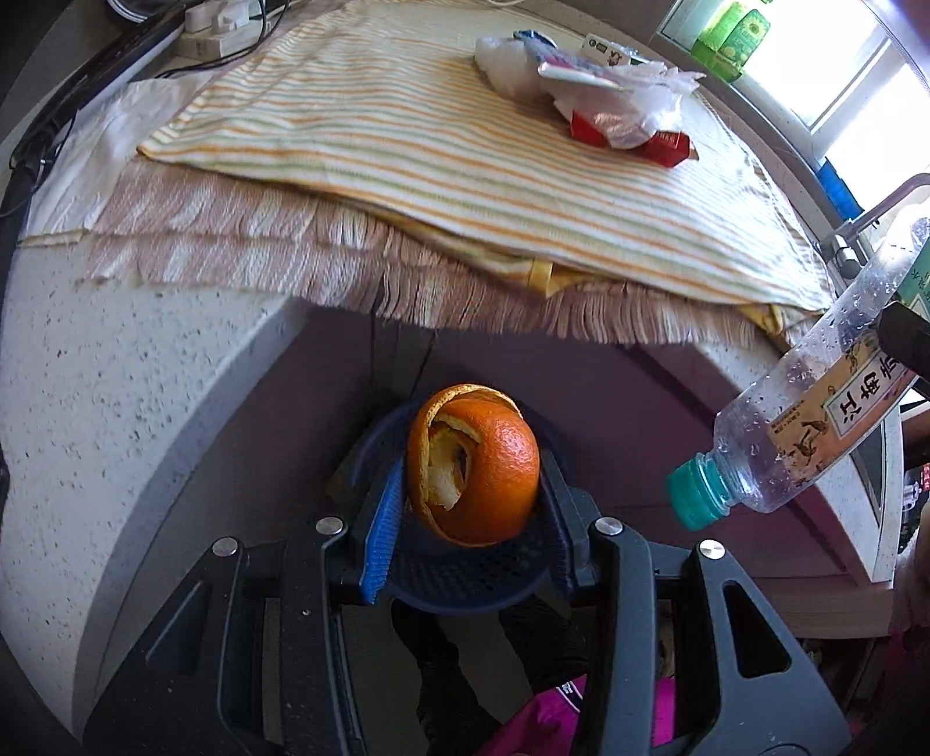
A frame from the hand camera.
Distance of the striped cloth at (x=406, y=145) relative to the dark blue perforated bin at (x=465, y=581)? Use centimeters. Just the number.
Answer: 44.2
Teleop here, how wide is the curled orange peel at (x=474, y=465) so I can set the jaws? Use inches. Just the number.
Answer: 1.6
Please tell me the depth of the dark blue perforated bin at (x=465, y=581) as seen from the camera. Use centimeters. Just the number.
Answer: 39.0
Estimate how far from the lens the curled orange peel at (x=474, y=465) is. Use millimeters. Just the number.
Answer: 98
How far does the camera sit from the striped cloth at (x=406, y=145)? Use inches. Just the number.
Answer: 5.6
